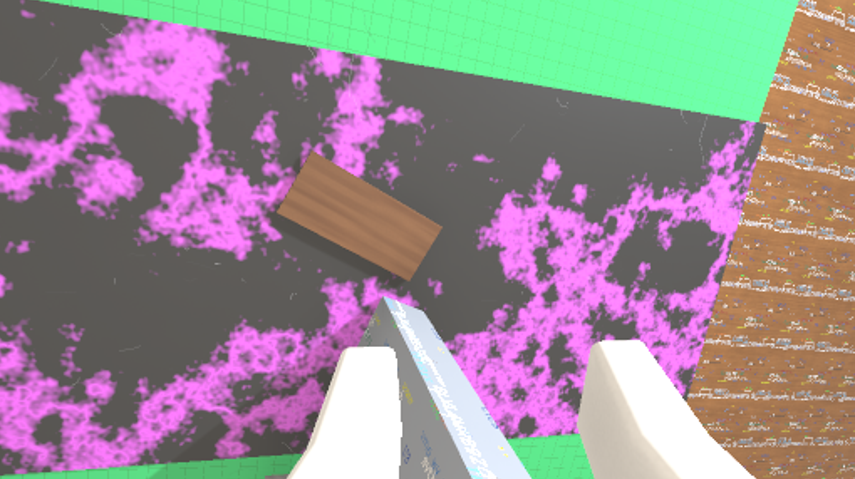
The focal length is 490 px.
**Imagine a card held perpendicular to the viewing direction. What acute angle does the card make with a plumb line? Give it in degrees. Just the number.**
69

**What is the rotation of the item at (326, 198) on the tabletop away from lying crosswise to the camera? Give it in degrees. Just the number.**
33

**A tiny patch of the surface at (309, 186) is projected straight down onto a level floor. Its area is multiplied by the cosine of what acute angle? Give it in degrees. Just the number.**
0

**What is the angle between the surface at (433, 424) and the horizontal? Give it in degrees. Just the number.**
90

